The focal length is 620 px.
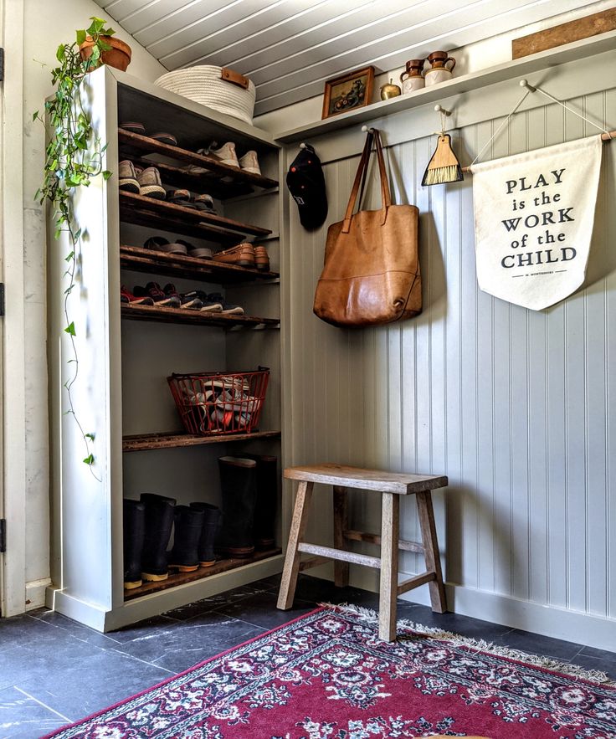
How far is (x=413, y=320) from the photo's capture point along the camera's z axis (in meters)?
2.60

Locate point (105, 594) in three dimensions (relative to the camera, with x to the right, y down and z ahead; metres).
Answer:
(-0.75, 0.83, 2.29)

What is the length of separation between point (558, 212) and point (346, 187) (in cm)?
98

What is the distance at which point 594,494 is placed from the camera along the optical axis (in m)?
2.13

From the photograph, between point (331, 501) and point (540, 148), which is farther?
point (331, 501)

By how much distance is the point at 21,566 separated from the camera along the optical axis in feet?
8.14

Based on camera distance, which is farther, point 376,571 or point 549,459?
point 376,571

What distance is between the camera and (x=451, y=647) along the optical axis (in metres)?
2.10

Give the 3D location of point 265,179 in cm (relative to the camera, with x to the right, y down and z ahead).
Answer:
(-20, -89, 293)

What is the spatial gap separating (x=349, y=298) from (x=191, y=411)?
839 millimetres

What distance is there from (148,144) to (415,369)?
141cm

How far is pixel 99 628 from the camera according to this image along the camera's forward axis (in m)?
2.27

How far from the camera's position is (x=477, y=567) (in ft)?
7.91

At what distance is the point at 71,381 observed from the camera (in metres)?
2.45

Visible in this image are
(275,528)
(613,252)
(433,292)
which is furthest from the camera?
(275,528)

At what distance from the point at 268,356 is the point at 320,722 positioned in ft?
5.70

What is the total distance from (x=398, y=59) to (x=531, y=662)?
2.43 m

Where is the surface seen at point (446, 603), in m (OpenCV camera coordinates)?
(0.55, 0.92, 2.45)

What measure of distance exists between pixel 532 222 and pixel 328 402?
1177 mm

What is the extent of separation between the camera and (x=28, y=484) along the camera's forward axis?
2.52m

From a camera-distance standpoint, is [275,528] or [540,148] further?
[275,528]

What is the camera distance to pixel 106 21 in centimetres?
286

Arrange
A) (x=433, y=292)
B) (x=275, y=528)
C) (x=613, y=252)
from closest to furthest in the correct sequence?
(x=613, y=252)
(x=433, y=292)
(x=275, y=528)
